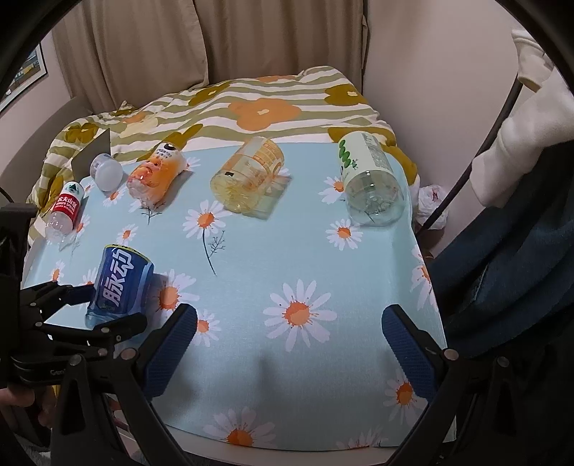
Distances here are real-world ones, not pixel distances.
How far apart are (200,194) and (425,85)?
85.4cm

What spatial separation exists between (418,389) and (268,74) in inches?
64.15

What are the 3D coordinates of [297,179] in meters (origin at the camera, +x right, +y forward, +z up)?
(0.013, 0.287, 0.087)

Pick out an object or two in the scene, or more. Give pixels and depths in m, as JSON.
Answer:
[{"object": "daisy-print tablecloth", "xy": [287, 258], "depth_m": 0.225}, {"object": "blue cup", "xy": [120, 283], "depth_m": 0.158}]

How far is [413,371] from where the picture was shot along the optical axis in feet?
0.230

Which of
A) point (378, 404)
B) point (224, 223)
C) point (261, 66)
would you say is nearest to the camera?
point (378, 404)

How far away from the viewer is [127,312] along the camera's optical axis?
15.4 centimetres

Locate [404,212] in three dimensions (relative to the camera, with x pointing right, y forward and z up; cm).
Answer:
(12.5, 21.1, 3.5)

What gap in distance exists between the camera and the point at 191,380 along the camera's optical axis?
0.160 metres

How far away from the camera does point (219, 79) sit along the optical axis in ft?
3.657

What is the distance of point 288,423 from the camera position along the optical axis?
13.9cm

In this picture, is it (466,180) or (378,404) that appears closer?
(378,404)

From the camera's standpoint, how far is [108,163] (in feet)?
0.911

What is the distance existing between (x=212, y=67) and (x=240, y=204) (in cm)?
140.6

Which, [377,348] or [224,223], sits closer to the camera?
[377,348]

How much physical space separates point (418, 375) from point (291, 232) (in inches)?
7.64

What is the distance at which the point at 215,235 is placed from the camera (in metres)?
0.245

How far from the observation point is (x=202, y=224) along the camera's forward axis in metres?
0.255
